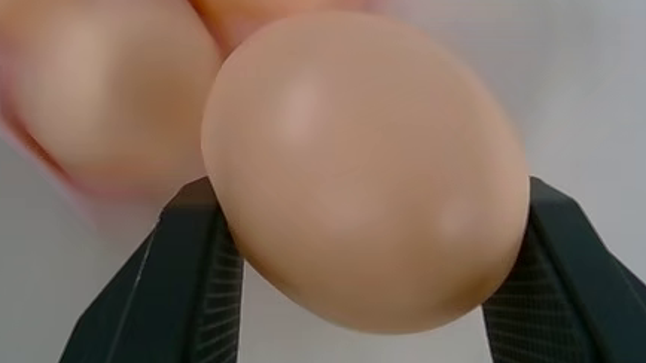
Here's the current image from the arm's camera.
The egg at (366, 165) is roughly 48 mm across.
